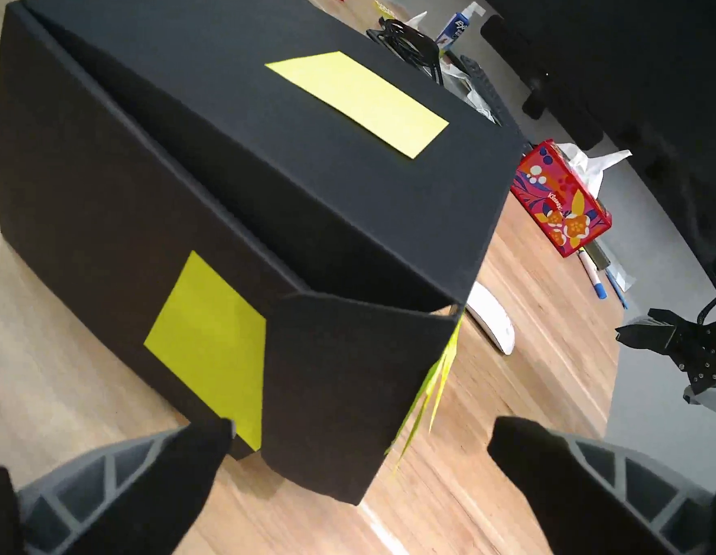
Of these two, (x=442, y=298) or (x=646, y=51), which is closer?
(x=442, y=298)

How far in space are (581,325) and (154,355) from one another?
72.8 cm

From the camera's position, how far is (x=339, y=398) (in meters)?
0.14

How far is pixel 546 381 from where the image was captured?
512 mm

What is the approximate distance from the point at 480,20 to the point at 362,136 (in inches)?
51.73

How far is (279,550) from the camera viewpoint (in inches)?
8.47

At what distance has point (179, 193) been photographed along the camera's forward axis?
0.431ft

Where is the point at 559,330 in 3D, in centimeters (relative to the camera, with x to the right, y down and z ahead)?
(33.5, 8.4, 62.7)

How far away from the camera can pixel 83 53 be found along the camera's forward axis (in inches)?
5.02

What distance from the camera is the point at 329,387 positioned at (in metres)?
0.14

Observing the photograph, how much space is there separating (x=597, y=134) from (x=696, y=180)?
0.28 metres

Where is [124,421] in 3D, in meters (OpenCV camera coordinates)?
(-0.134, 0.080, 0.208)

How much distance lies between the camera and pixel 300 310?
119mm

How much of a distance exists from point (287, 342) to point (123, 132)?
9.0cm

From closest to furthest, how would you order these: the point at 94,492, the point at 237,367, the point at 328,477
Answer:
the point at 94,492
the point at 237,367
the point at 328,477

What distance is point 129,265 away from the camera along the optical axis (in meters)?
0.17

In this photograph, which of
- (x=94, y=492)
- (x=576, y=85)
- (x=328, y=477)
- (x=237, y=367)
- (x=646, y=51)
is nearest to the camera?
(x=94, y=492)

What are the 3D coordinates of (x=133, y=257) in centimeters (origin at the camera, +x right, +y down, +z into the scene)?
(-9.4, -0.9, 16.2)

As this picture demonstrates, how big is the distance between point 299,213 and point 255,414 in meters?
0.10

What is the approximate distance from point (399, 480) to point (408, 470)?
13 millimetres

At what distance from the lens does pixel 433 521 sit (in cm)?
28.8

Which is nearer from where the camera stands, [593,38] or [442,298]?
[442,298]

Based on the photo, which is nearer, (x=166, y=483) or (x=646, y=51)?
(x=166, y=483)
